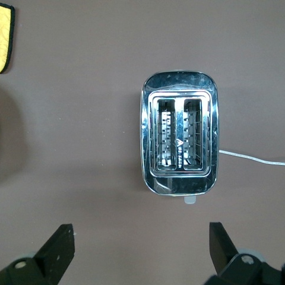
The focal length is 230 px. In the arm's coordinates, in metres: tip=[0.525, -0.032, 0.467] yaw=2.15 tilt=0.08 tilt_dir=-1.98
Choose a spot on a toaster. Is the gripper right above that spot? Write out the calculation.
Toaster: at (179, 140)
Spot straight below the gripper: (156, 166)
Error right in the picture ≈ 0.045 m
Error up in the picture ≈ 0.049 m
Picture right, in the arm's axes = (cos(yaw), sin(yaw)) = (cos(2.15), sin(2.15)) = (-0.547, 0.837)
Picture up, in the arm's axes = (-sin(yaw), cos(yaw)) = (-0.837, -0.547)
Move = error right × picture right + error up × picture up = 0.045 × (-0.547, 0.837) + 0.049 × (-0.837, -0.547) = (-0.066, 0.011) m
New position = tip + move = (0.525, -0.032) + (-0.066, 0.011) = (0.459, -0.021) m
Length of the move = √((-0.066)² + 0.011²) = 0.067 m
Lined up (within 0.02 m)? 0.067 ≥ 0.02, so no
